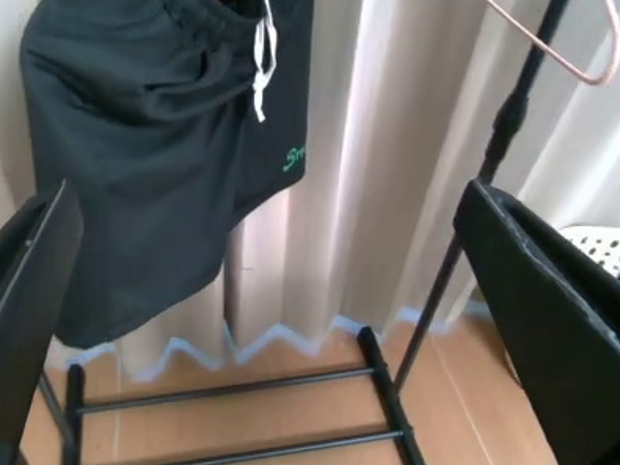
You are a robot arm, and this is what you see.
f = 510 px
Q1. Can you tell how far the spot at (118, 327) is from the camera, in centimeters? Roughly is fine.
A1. 58

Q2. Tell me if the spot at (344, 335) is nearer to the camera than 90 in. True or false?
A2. true

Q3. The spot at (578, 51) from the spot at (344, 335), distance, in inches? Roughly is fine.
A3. 33

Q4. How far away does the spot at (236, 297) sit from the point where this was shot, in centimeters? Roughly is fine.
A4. 115

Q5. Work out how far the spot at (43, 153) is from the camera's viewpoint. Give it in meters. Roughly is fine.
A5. 0.41

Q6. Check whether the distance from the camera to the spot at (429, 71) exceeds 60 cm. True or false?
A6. true

